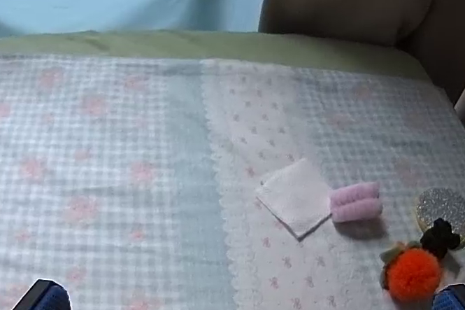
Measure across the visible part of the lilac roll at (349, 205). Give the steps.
True size: about 7.6 cm
Endpoints: (330, 209), (380, 199)
Size in pixels = sqrt((380 - 330)^2 + (209 - 199)^2) = 51 px
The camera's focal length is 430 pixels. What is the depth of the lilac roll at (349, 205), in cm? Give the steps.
Depth = focal length * true size / size in pixels = 430 * 7.6 / 51 = 64.1 cm
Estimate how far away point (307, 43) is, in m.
0.942
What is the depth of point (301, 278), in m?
0.569
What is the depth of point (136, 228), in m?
0.575
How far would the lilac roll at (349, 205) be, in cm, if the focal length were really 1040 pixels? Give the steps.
Depth = focal length * true size / size in pixels = 1040 * 7.6 / 51 = 155.0 cm
